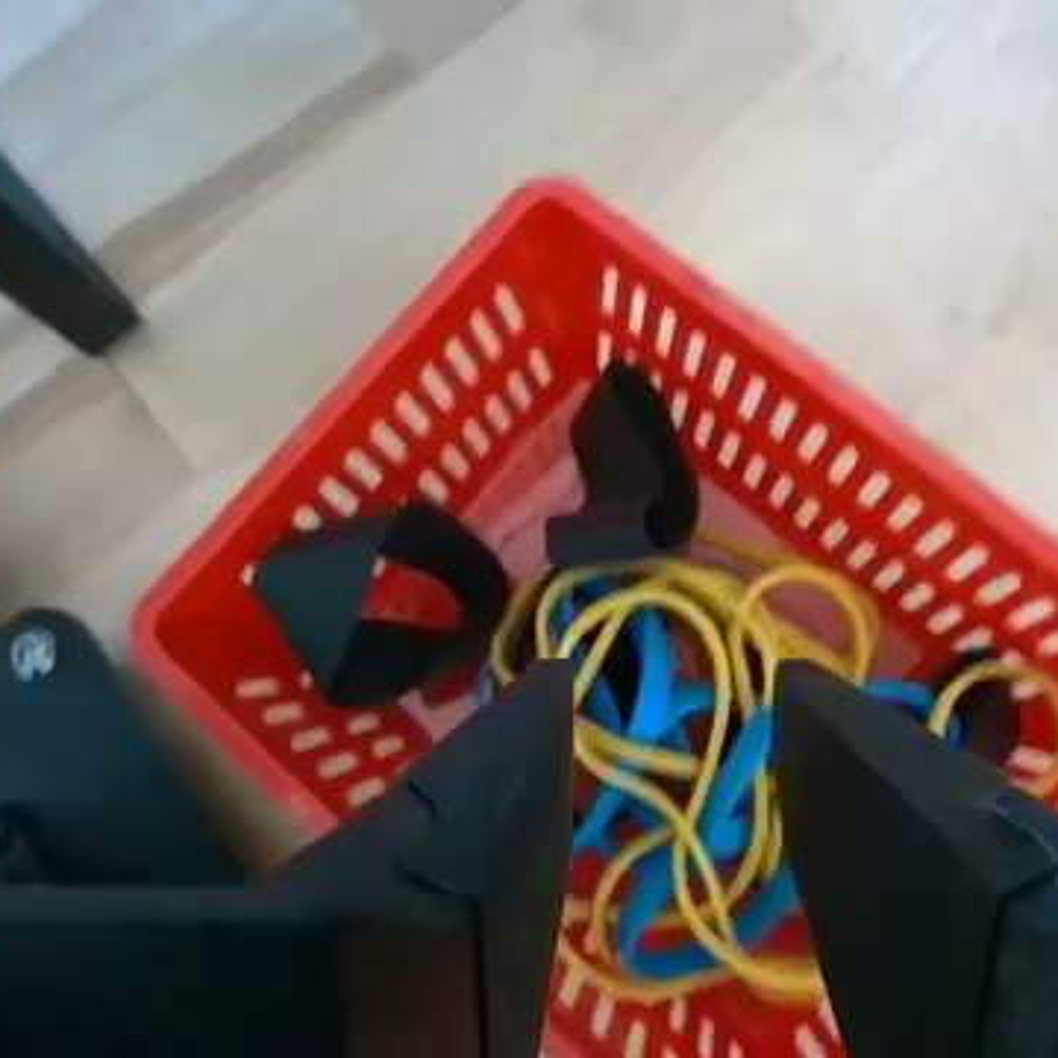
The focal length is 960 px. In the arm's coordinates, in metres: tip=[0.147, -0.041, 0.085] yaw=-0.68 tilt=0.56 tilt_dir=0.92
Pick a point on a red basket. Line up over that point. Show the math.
Red basket: pixel (868, 504)
Going straight down, the gripper lands at: (648, 716)
Error right in the image ≈ 0.042 m
Error up in the image ≈ 0.039 m
Image right, in the arm's axes = (cos(yaw), sin(yaw)) = (cos(-0.68), sin(-0.68)) = (0.778, -0.629)
Image up, in the arm's axes = (-sin(yaw), cos(yaw)) = (0.629, 0.778)
Move = error right × image right + error up × image up = 0.042 × (0.778, -0.629) + 0.039 × (0.629, 0.778) = (0.057, 0.004) m
Target = tip + move = (0.147, -0.041) + (0.057, 0.004) = (0.204, -0.037) m
Length of the move = √(0.057² + 0.004²) = 0.057 m
Already lined up (within 0.02 m)? 0.057 ≥ 0.02, so no
